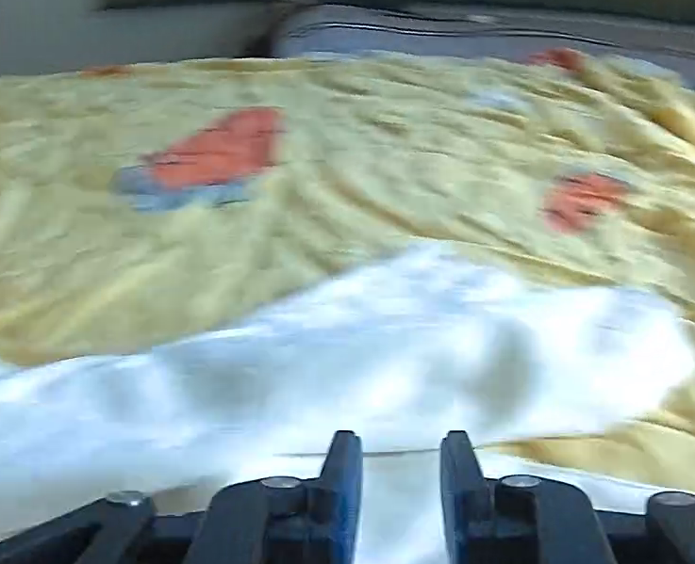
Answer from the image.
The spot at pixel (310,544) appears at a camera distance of 9 cm.
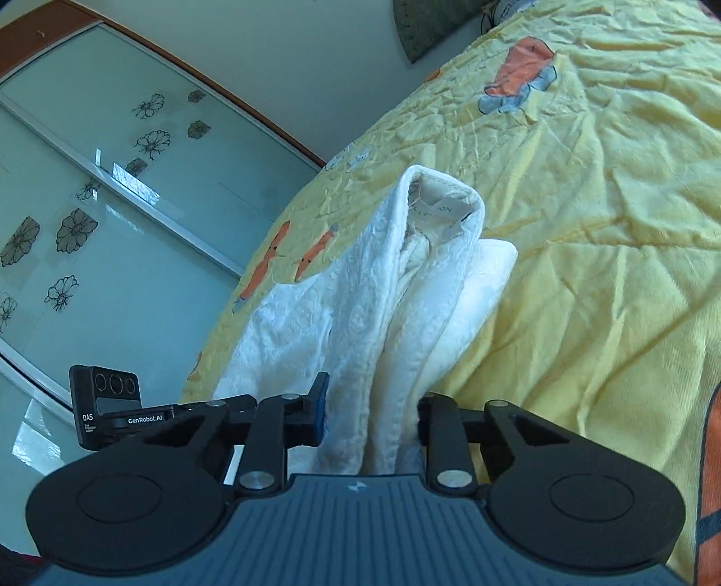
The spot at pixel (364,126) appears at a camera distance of 143 cm.
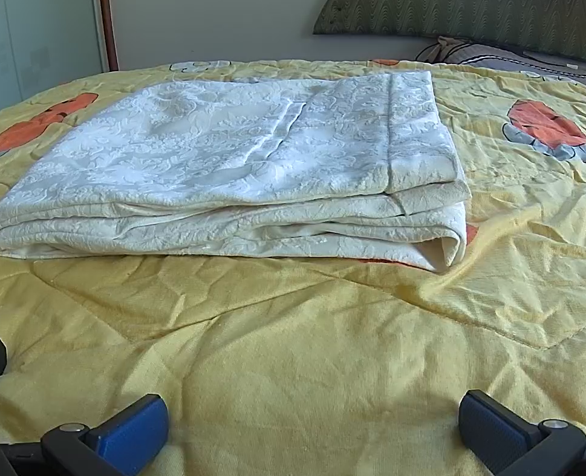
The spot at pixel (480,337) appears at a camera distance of 16 cm.
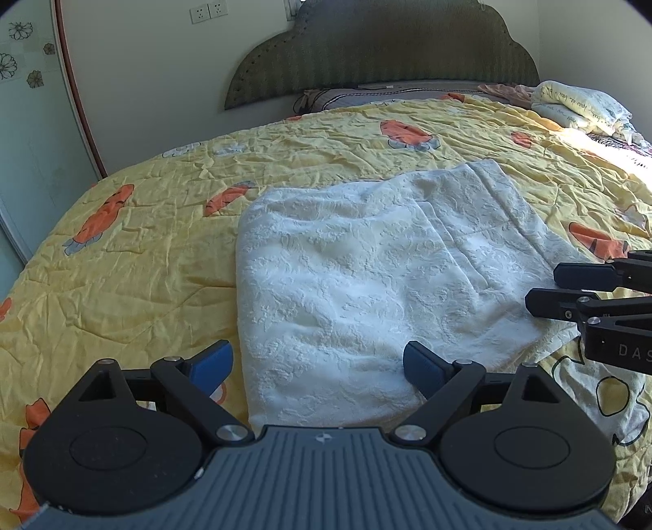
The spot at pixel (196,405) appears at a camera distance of 7 cm.
